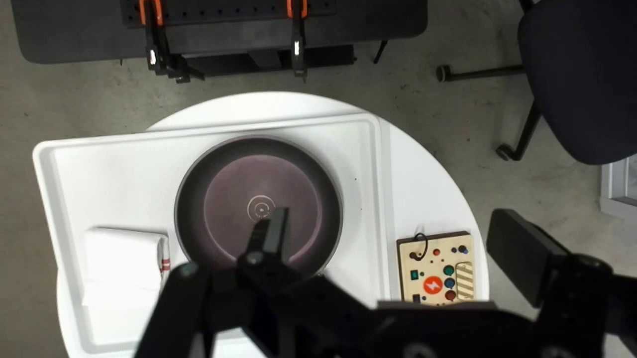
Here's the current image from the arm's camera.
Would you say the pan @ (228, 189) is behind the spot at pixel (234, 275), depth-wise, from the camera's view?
Yes

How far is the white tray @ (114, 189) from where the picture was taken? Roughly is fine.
Roughly 71 cm

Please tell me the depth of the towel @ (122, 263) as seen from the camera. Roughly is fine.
Roughly 72 cm

